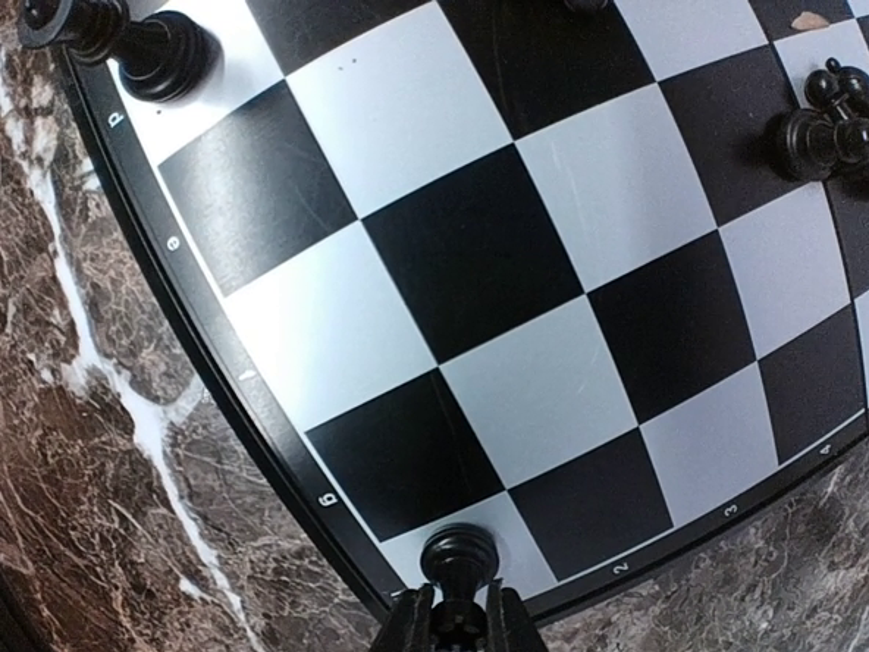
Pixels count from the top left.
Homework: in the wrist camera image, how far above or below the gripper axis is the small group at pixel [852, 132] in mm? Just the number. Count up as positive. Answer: 95
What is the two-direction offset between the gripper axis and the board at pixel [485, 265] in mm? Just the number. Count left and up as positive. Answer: -5, 62
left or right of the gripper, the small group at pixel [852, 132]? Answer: right
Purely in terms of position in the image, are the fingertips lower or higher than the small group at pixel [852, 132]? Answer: lower
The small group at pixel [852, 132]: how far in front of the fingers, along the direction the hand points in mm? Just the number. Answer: 16
